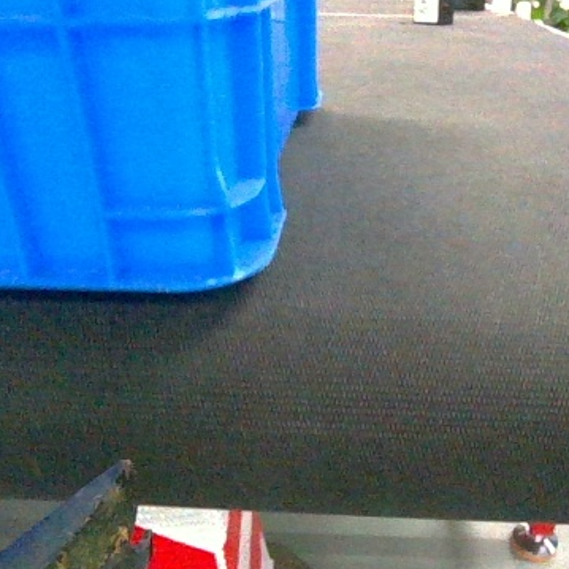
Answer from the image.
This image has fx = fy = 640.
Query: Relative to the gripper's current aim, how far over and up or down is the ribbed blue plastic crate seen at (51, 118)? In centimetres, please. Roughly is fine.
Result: left: 10 / up: 3
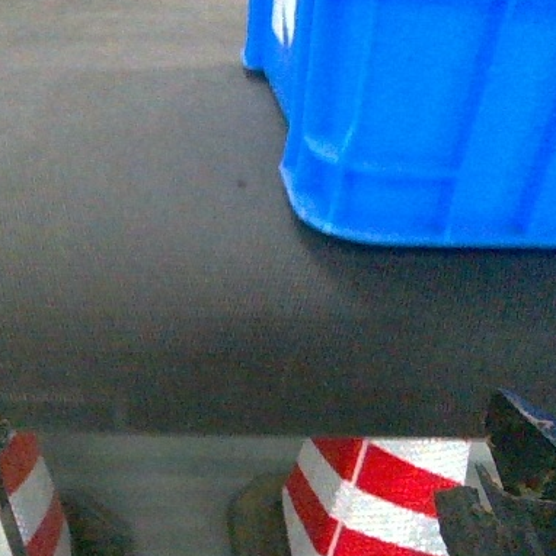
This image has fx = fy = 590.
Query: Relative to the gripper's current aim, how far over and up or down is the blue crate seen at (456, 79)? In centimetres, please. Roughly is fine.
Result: right: 8 / up: 3
